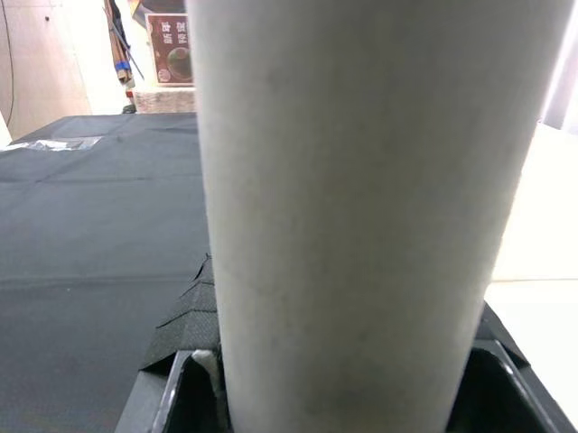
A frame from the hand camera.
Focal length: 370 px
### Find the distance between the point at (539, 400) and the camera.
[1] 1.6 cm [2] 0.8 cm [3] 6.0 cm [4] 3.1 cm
3

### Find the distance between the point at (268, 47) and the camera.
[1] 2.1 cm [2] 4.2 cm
2

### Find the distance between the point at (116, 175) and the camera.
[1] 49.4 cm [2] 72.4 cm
1

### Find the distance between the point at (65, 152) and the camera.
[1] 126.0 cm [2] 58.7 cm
2

